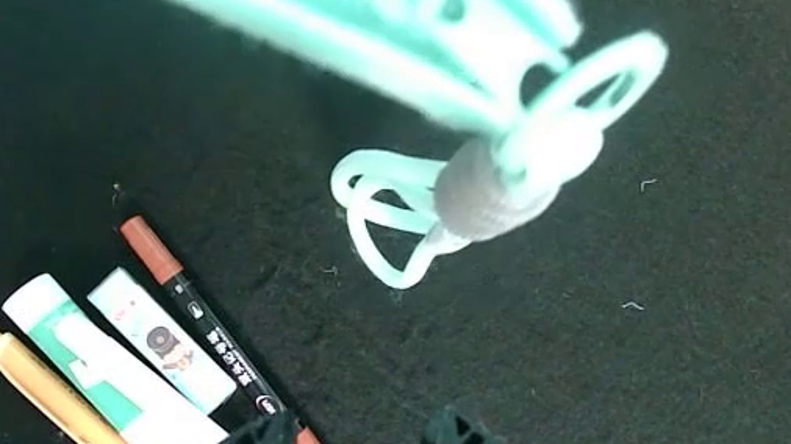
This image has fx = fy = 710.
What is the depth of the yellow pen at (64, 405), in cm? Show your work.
Actual size ≈ 1.4 cm
Edge pixels: (52, 420), (77, 392)
Size in the image = √((77 − 52)² + (420 − 392)²) = 38 px
Distance from the camera = focal length × actual size ÷ size in the image = 710 × 1.4 ÷ 38 = 26.2 cm
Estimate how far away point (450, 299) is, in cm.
29.6
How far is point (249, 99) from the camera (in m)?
0.286
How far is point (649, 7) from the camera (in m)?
0.307
